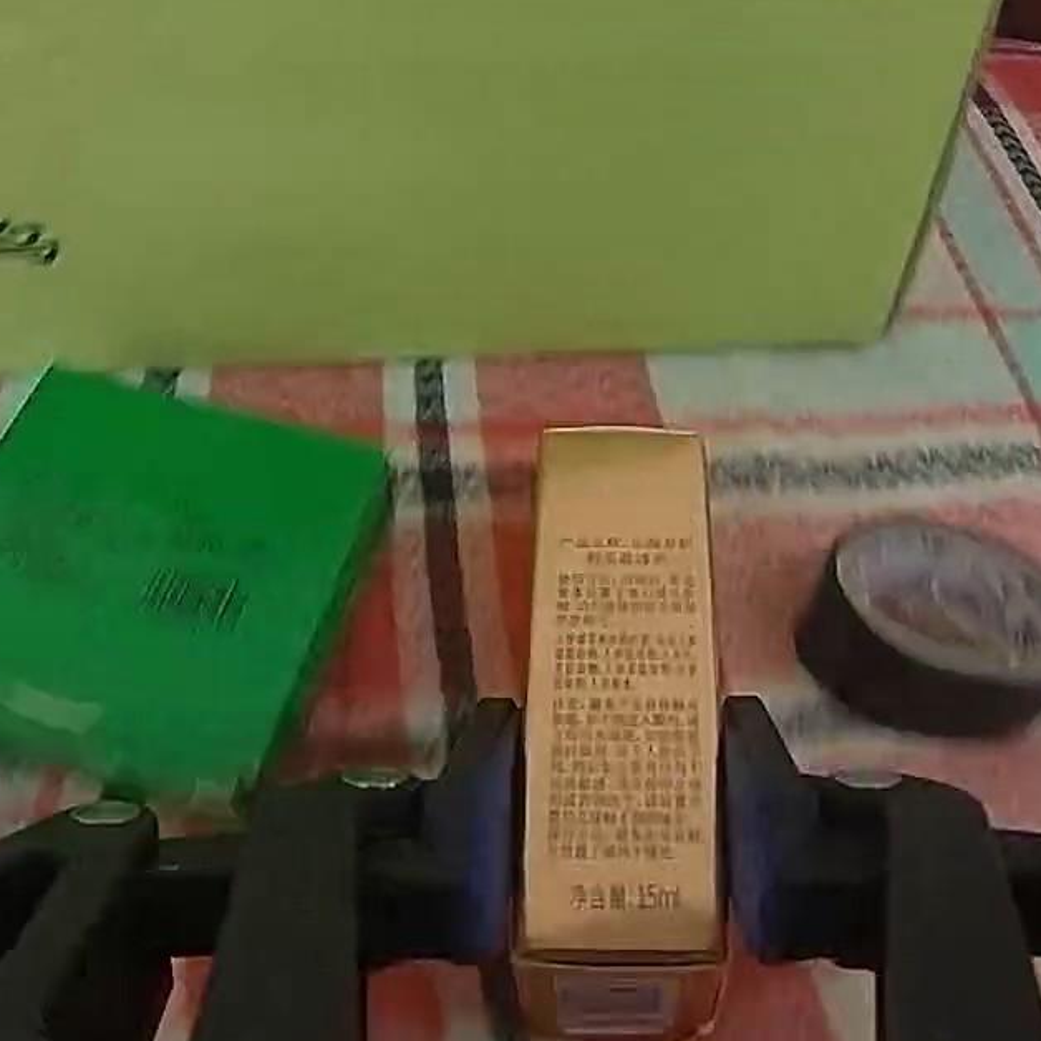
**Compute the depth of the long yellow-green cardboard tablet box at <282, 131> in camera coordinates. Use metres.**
0.183 m.

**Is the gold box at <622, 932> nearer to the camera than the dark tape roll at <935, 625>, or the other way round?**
The gold box.

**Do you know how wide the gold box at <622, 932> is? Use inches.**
0.8 in.

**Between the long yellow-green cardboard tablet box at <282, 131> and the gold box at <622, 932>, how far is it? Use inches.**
5.1 in.

